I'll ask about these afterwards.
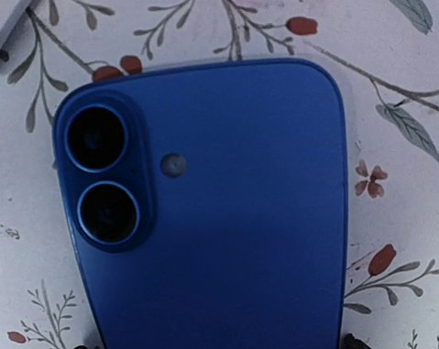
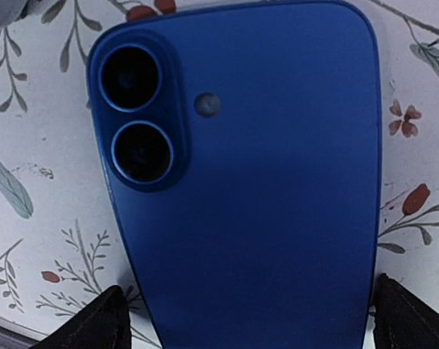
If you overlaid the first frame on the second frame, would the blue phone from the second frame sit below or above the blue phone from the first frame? above
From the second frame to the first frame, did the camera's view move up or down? up
